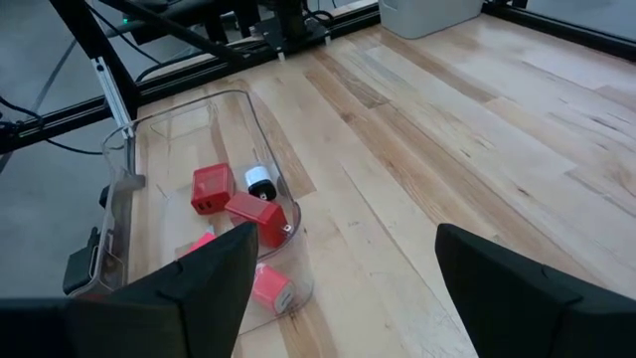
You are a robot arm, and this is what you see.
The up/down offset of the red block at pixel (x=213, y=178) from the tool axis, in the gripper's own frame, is 3.1 in down.
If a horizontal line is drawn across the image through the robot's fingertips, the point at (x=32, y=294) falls below it.
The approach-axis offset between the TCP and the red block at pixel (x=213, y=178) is 10.7 in.
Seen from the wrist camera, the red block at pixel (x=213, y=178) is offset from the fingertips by 5.5 in to the left.
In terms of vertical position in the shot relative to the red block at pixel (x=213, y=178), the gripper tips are further down.
